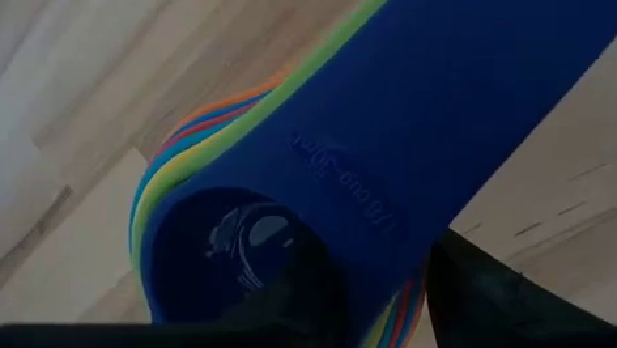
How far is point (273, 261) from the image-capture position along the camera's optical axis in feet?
0.372

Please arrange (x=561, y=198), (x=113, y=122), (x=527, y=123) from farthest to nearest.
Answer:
(x=113, y=122) > (x=561, y=198) > (x=527, y=123)

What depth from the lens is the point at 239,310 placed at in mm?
64

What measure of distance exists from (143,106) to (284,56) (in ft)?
0.239

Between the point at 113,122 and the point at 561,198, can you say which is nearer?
the point at 561,198

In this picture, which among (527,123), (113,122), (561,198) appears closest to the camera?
(527,123)

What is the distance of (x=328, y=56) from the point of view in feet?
0.267

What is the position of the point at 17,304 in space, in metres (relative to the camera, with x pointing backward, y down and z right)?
(-0.276, 0.080, -0.177)

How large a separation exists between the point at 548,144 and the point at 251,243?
0.330 feet

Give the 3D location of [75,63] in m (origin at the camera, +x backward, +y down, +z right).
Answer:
(-0.201, -0.050, -0.105)

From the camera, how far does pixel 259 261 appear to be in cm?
11.5

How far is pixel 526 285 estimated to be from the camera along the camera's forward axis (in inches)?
2.70

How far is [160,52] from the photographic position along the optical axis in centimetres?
18.2

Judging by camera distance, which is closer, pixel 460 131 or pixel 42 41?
pixel 460 131

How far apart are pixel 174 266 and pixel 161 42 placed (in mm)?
106

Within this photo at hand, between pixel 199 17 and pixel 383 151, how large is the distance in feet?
0.394

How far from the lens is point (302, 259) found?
0.082 meters

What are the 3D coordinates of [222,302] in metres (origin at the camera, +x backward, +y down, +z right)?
(-0.120, 0.036, -0.023)

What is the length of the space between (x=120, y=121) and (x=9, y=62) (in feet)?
0.220

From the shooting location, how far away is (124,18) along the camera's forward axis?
18.4 cm

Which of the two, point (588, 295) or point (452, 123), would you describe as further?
point (588, 295)

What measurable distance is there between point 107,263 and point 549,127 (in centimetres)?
22.0

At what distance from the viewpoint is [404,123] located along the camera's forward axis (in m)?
0.079
